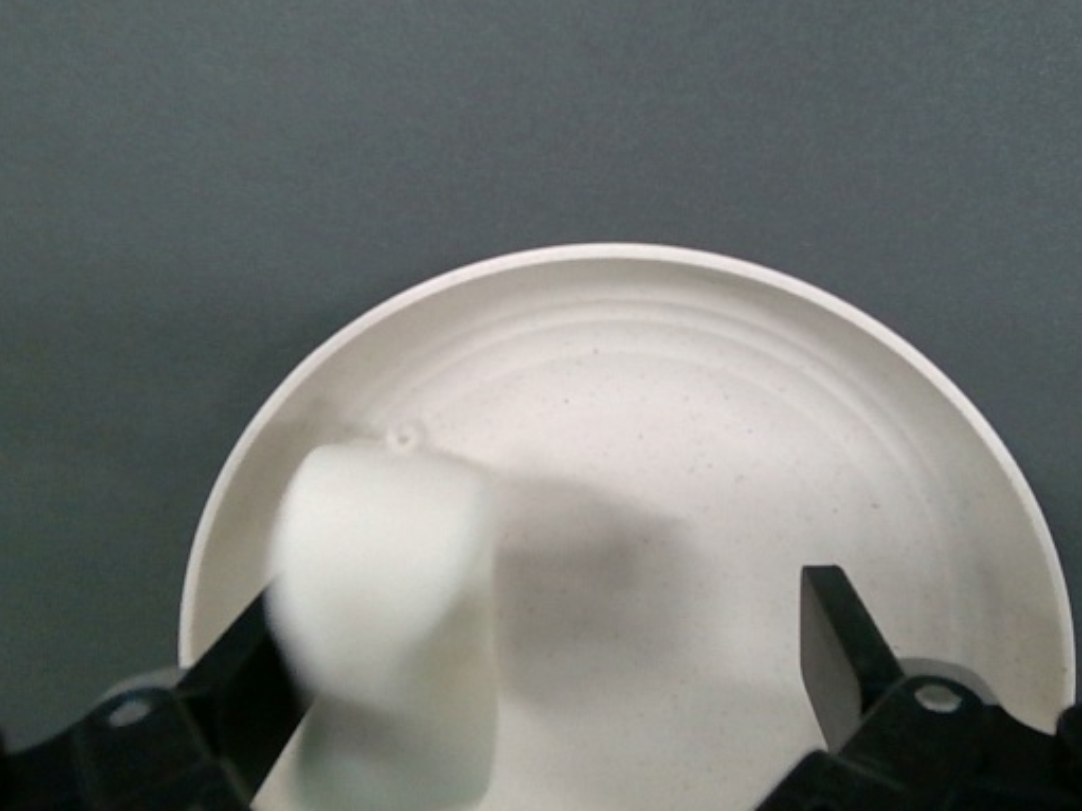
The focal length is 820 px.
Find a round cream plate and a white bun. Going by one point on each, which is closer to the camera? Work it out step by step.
Round cream plate: at (778, 409), depth ≈ 19.8 cm
White bun: at (388, 608), depth ≈ 13.6 cm
Compare the depths: 13.6 < 19.8
Closer to the camera: white bun
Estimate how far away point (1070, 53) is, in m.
0.187
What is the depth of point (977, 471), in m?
0.180
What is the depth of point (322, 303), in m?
0.207
